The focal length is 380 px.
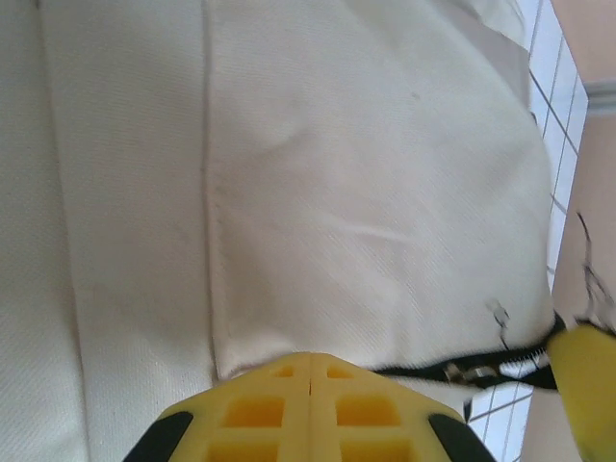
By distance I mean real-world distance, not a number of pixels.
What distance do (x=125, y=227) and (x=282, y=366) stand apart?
2.27 inches

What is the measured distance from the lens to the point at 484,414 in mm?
461

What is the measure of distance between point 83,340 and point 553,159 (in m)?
0.613

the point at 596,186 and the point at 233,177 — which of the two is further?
the point at 596,186

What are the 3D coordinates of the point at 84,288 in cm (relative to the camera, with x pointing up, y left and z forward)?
(-1.4, 5.8, 9.9)

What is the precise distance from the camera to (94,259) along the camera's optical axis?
10.0 centimetres

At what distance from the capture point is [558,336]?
0.416 feet

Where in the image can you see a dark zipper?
[452, 370]

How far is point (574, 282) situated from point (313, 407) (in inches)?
28.45

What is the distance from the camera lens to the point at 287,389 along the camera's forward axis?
7.3cm

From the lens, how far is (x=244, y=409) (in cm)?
7.2

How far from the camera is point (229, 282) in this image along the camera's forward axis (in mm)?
123

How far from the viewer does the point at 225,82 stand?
11.6 centimetres

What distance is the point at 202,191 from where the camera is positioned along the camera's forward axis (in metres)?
0.116

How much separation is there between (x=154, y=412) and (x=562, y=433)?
0.716m

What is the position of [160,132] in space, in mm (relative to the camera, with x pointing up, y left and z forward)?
(29, 41, 107)

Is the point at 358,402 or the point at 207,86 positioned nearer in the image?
the point at 358,402
